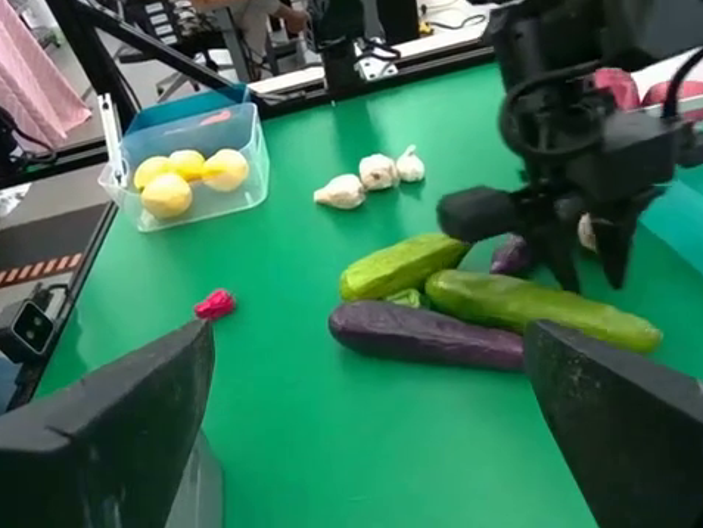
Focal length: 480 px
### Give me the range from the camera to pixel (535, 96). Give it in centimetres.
32.5 centimetres

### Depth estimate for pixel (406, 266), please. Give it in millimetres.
409 millimetres

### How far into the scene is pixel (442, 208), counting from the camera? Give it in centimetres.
35.5 centimetres

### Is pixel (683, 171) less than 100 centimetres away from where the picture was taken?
Yes

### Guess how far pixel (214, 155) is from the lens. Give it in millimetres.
644 millimetres

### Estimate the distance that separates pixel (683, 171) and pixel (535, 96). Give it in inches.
9.5 inches

